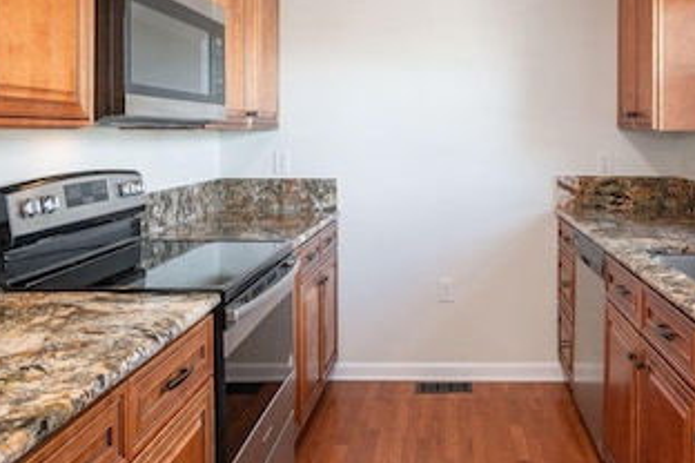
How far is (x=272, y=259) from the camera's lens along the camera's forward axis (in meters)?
2.17

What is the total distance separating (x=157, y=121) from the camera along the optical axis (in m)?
1.98

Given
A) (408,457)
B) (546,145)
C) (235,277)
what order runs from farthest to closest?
(546,145)
(408,457)
(235,277)

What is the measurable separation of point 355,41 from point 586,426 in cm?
228

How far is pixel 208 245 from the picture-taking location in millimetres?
2391

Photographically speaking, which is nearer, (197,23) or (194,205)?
(197,23)

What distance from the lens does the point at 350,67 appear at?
3.34 meters

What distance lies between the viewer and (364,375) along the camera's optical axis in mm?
3562

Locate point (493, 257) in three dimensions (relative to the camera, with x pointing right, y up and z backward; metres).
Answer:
(0.84, -0.13, -3.38)

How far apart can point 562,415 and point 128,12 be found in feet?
8.54

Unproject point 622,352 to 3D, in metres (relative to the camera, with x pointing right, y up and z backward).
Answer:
(0.98, -0.42, -2.10)

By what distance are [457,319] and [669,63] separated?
1.77 metres

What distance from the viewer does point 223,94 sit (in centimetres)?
235

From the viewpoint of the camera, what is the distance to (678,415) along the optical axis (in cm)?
161

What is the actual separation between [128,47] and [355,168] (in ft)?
6.09

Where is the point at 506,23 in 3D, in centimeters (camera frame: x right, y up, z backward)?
(90, 117, -316)

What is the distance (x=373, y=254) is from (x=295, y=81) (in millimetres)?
1075

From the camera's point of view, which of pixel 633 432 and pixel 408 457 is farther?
pixel 408 457

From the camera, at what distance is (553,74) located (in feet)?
10.4

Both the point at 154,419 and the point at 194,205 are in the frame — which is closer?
the point at 154,419

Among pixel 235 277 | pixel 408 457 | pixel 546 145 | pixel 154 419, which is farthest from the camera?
pixel 546 145

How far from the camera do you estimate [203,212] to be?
3.29 m

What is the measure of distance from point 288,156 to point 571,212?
1585 mm
